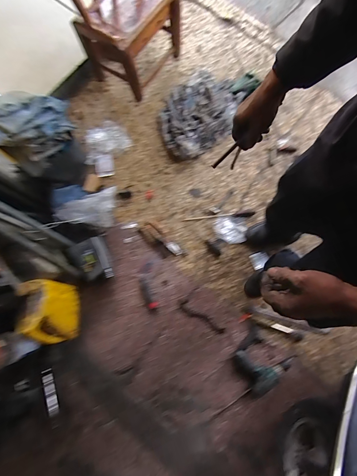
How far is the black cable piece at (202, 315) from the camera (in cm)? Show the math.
Edge pixels: (192, 289), (221, 334)
Physical size ≈ 23.6 cm
Size in the image = √((221 - 192)² + (334 - 289)²) = 54 px
Focal length ≈ 260 px
Distance from the camera = focal length × physical size / size in the image = 260 × 23.6 / 54 = 113.6 cm
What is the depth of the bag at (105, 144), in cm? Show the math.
Edge pixels: (87, 157), (130, 138)
Physical size ≈ 23.3 cm
Size in the image = √((130 - 87)² + (157 - 138)²) = 47 px
Distance from the camera = focal length × physical size / size in the image = 260 × 23.3 / 47 = 128.9 cm
